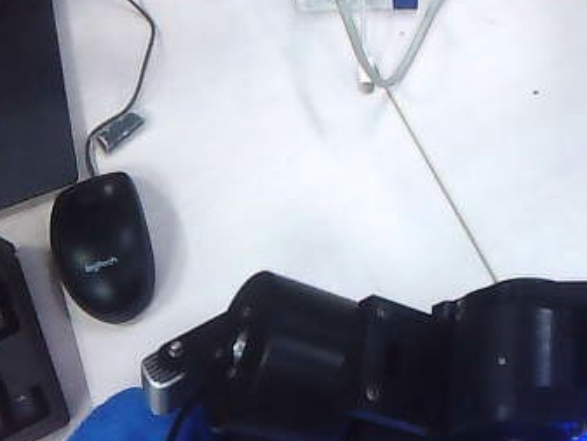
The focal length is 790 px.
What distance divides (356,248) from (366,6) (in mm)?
210

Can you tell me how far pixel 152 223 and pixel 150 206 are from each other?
0.01 metres

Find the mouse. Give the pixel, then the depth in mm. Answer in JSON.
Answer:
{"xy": [101, 246], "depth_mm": 534}

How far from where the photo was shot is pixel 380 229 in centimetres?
54.7

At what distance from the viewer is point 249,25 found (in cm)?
64.5

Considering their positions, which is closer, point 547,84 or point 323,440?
point 323,440

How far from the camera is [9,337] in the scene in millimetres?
522

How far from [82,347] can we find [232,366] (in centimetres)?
27.2

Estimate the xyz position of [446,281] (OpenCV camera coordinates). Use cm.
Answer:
(10.2, 4.1, 52.2)

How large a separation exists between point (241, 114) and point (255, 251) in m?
0.12

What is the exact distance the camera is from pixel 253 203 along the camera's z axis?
0.57m

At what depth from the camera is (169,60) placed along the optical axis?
2.103 ft

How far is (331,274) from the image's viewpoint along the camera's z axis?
0.54 meters

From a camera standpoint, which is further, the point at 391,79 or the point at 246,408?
the point at 391,79

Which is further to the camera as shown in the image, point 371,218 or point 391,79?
point 391,79

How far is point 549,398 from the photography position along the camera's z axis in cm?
25.3

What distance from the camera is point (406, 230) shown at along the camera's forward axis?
1.782 ft

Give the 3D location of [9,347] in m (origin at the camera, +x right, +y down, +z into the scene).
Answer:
(-0.174, 0.078, 0.520)
